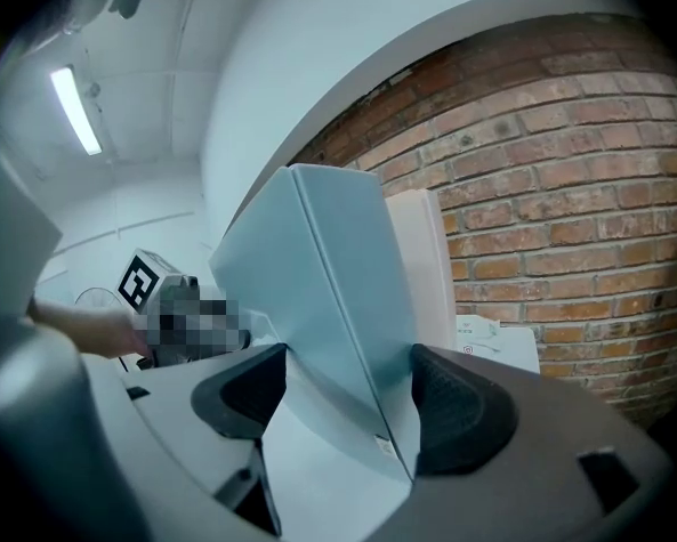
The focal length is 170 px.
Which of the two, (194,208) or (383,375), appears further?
(194,208)

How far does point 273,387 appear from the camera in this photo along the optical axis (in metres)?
0.074

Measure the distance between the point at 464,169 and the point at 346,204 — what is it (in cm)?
41.1

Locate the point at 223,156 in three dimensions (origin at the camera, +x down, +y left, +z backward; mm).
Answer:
(-857, 888, -1032)

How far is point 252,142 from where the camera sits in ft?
2.090

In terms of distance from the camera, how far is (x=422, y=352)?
71 millimetres

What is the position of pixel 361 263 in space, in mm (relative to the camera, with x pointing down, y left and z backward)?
(-3, -9, -64)

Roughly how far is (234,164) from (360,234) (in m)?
1.219

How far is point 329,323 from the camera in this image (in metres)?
0.063

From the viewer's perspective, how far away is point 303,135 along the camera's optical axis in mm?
483

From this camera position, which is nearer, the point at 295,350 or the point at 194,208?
the point at 295,350

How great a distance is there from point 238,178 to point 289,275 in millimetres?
1132

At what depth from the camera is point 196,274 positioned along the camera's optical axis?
2247 millimetres

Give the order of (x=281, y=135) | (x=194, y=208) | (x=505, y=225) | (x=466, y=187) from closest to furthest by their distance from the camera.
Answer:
(x=505, y=225) → (x=466, y=187) → (x=281, y=135) → (x=194, y=208)

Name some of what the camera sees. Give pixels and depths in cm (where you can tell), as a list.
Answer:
- white box (420,263)
- blue box (335,309): 5.8 cm

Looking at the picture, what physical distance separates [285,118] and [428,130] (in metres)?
0.442

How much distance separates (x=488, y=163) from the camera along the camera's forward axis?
25.3 centimetres

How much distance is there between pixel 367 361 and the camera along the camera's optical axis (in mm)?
62
